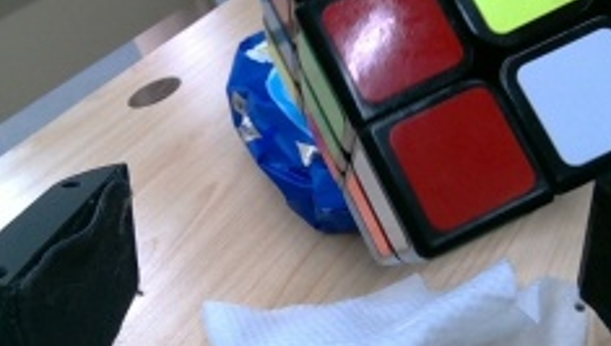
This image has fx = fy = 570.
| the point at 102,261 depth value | 8.4 centimetres |
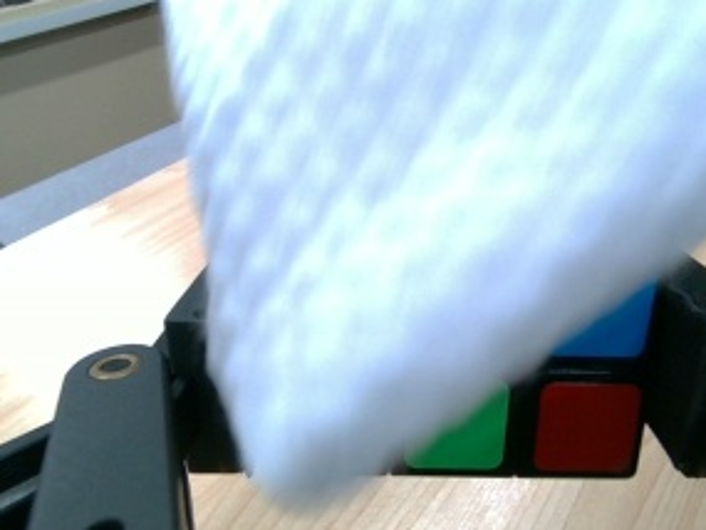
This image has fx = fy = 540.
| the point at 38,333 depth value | 34.8 centimetres |
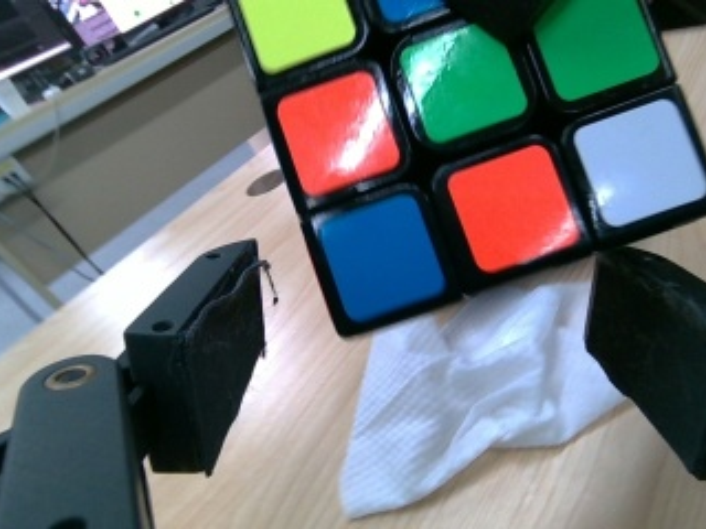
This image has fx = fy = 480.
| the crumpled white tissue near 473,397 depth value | 20.6 centimetres |
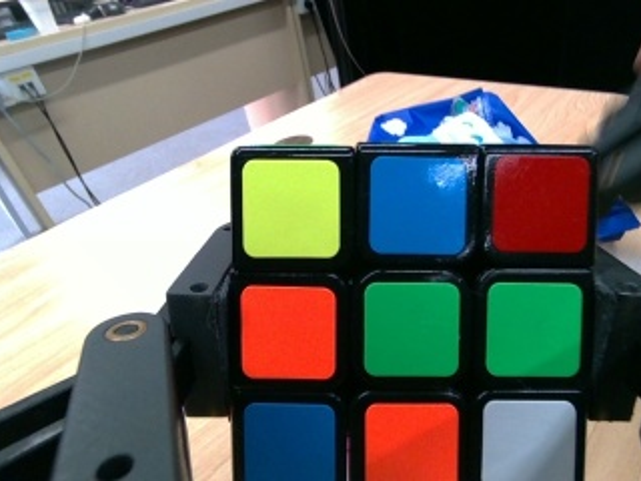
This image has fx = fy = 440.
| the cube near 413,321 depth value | 7.1 centimetres |
